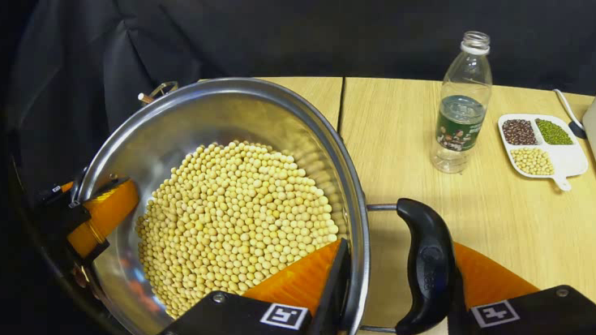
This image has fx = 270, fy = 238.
Q1. Please report the distance between the lens and the surface at (290, 185).
(A) 8.5 inches (B) 14.3 inches (C) 5.0 inches (D) 3.0 inches
A1. (A)

Q2. Who's farther from the camera here, the surface at (209, 135) or the pot near (222, 91)?
(A) the surface at (209, 135) (B) the pot near (222, 91)
A2. (A)

Q3. Camera distance of the surface at (195, 152)?
(A) 10.3 inches (B) 16.6 inches
A3. (A)

Q4. distance from camera to the surface at (276, 158)?
(A) 1.2 inches (B) 9.2 inches (C) 4.7 inches (D) 2.4 inches
A4. (B)

Q5. What's the z-distance of the surface at (457, 270) from the camera?
(A) 1.6 inches (B) 0.8 inches (C) 3.6 inches
A5. (C)

Q6. distance camera the surface at (340, 319)
(A) 1.1 inches (B) 3.6 inches (C) 2.0 inches (D) 0.6 inches
A6. (B)

Q7. Give me the depth of the surface at (263, 258).
(A) 23.7 inches (B) 7.4 inches (C) 13.2 inches (D) 42.4 inches
A7. (B)

Q8. How much distance lies between the surface at (276, 158) and the pot near (222, 91), point to point?
(A) 3.2 inches (B) 1.6 inches (C) 0.8 inches
A8. (A)

